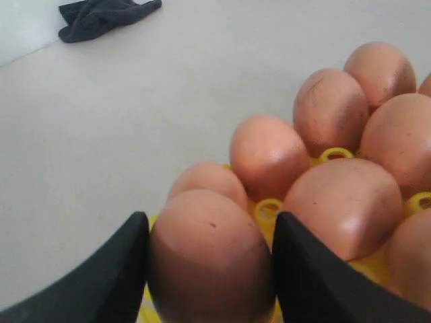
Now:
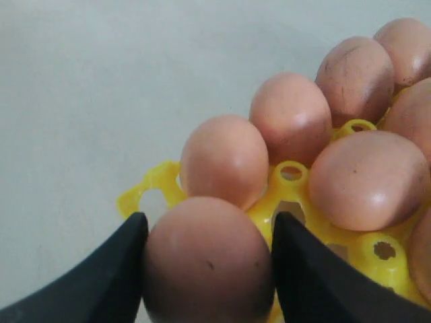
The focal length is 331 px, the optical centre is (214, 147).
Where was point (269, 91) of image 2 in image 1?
[240, 135]
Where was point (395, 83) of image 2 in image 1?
[369, 106]
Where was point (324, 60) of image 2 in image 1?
[296, 96]
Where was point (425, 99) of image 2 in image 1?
[390, 120]
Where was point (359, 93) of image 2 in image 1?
[331, 122]
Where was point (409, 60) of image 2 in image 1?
[379, 82]
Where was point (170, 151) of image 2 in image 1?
hidden
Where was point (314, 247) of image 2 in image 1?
on the gripper
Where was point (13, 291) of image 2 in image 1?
out of view
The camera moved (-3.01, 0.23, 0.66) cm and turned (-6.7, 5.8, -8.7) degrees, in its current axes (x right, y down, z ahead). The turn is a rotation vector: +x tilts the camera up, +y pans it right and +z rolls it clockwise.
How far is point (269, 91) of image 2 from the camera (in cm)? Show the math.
In image 1: (240, 135)
Lens distortion: small
Without the rotation = (240, 135) rotated by (6.7, -5.8, 8.7) degrees = (211, 98)
Disparity in x = 211 - 269 = -58 px
Pixels from centre = 211 - 214 = -3 px
Depth = (focal length * move right - pixels from centre * move ahead) / disparity = (331 * (-3.01) - (-3) * 0.66) / (-58) = (-996.31 - (-1.98)) / (-58) = -994.33 / (-58) = 17.1 cm
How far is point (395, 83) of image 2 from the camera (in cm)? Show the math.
In image 1: (369, 106)
Lens distortion: small
Without the rotation = (369, 106) rotated by (6.7, -5.8, 8.7) degrees = (339, 90)
Disparity in x = 339 - 395 = -56 px
Pixels from centre = 339 - 214 = 125 px
Depth = (focal length * move right - pixels from centre * move ahead) / disparity = (331 * (-3.01) - 125 * 0.66) / (-56) = (-996.31 - 82.5) / (-56) = -1078.81 / (-56) = 19.3 cm
